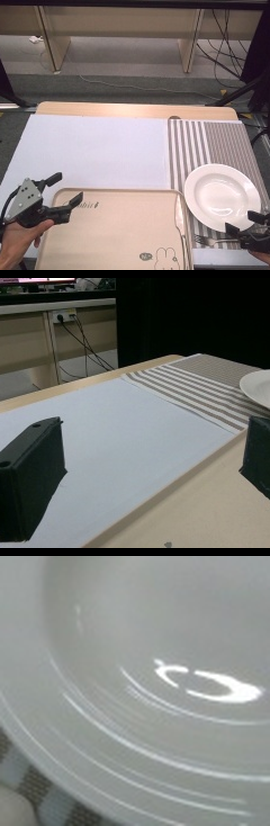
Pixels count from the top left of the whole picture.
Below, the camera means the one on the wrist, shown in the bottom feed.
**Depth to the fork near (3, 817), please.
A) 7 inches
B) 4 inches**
A) 7 inches

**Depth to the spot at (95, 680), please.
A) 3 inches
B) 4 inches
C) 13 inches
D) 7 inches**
D) 7 inches

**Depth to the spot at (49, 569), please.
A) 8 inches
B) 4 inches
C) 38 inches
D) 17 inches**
A) 8 inches

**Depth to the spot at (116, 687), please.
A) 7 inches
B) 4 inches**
A) 7 inches

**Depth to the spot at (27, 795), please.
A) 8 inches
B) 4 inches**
A) 8 inches

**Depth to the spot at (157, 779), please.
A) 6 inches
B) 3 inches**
A) 6 inches

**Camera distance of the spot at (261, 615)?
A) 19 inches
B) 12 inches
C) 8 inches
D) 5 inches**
C) 8 inches

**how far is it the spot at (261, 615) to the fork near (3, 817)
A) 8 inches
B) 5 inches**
B) 5 inches

